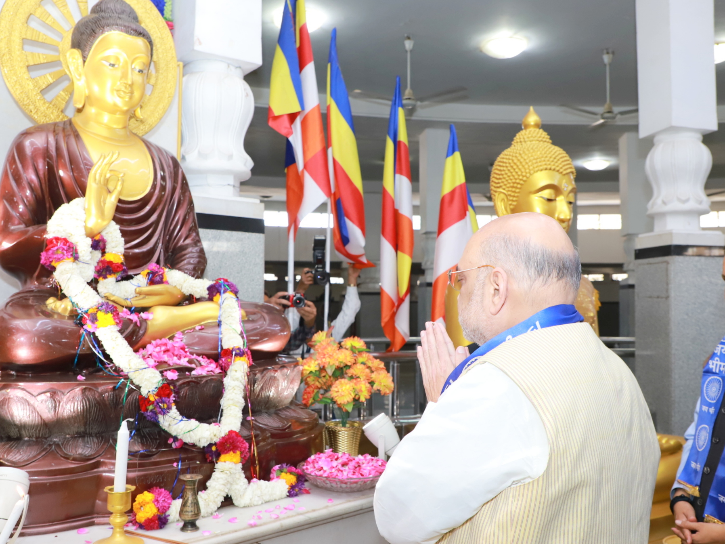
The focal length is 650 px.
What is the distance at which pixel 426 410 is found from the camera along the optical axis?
3.98ft

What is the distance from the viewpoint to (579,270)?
1294 mm

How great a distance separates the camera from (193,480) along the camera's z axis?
1.95 meters

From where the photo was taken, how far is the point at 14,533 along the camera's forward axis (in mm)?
1691

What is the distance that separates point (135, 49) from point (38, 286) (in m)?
1.04

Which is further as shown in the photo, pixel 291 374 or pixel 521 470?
pixel 291 374

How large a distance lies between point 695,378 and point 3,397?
3.82 meters

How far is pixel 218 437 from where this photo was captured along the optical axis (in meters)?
2.17

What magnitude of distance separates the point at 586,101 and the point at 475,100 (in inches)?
60.6

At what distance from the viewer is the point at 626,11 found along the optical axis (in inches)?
241

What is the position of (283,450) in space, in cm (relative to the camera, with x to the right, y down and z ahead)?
(-30, 68, 248)

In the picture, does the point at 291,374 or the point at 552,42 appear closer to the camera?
the point at 291,374

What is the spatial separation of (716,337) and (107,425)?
368cm

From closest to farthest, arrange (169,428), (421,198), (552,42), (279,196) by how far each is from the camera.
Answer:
(169,428) < (552,42) < (421,198) < (279,196)

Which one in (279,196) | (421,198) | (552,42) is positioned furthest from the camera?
(279,196)

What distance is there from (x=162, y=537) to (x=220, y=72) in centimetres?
235

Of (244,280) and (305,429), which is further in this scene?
(244,280)

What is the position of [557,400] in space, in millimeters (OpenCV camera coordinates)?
(325, 215, 1094)

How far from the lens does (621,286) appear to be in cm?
1087

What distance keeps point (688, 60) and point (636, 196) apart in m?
5.67

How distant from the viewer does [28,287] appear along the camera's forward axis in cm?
248

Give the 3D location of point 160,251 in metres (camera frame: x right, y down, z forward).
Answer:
(-0.88, -0.09, 2.85)

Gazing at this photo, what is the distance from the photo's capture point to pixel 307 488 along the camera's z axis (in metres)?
2.40
